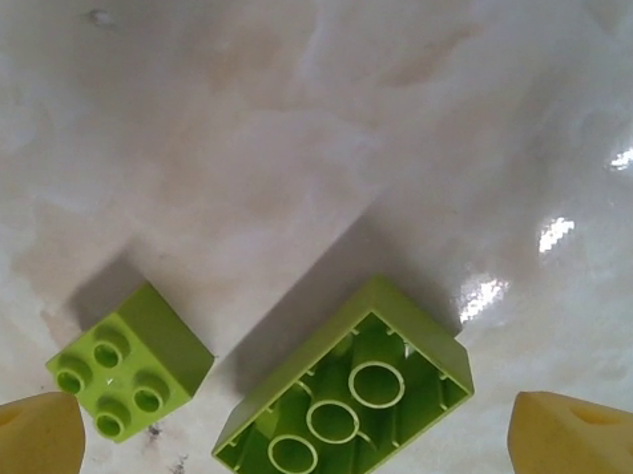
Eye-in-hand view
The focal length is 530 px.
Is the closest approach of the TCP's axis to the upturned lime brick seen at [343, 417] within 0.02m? No
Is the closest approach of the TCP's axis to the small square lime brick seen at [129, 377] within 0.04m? No
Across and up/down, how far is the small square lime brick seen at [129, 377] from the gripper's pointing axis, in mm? Move 44mm left and 26mm down.
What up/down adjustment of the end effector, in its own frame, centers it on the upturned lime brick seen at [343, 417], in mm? It's 32mm down.
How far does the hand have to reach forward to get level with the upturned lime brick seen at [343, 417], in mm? Roughly 31mm.
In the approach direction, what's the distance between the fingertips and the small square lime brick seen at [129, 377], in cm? That'd be 4cm.
